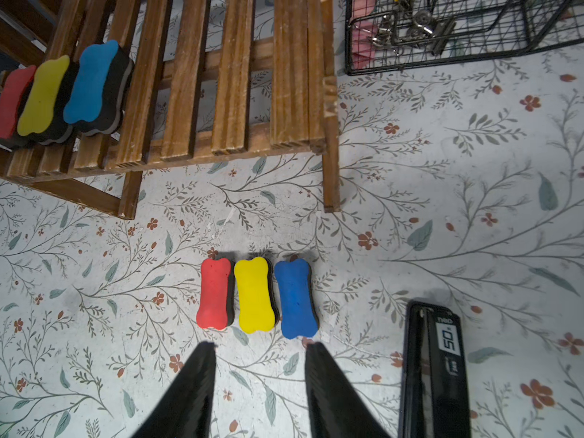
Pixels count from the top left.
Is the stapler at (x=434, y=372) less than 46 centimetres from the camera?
yes
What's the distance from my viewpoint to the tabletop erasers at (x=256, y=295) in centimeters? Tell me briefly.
Looking through the camera, the tabletop erasers at (x=256, y=295) is about 25.9 centimetres away.
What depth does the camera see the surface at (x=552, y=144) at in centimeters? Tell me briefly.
Measured from the camera, the surface at (x=552, y=144) is 27.2 centimetres away.
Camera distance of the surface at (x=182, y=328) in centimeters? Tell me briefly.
The distance between the lens and the surface at (x=182, y=328) is 28.2 centimetres.
